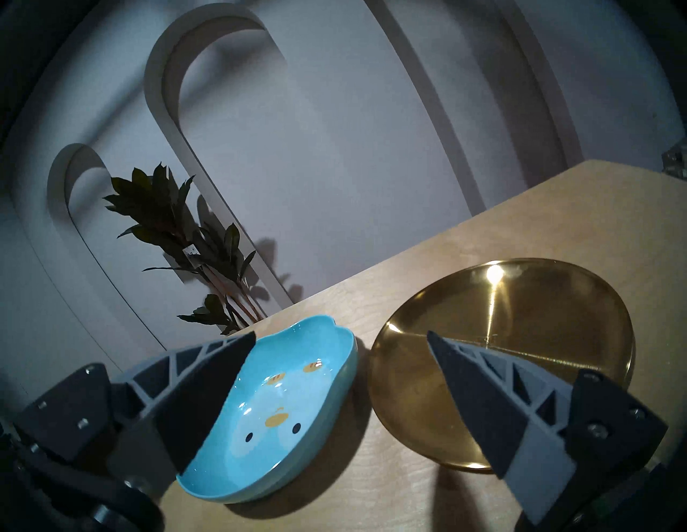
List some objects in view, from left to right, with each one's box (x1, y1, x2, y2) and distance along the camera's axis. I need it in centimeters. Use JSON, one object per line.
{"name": "green leafy plant", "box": [104, 163, 262, 334], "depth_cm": 126.7}
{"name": "blue penguin bowl", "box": [177, 315, 357, 503], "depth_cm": 30.1}
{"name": "round gold metal tray", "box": [368, 258, 634, 472], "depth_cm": 19.5}

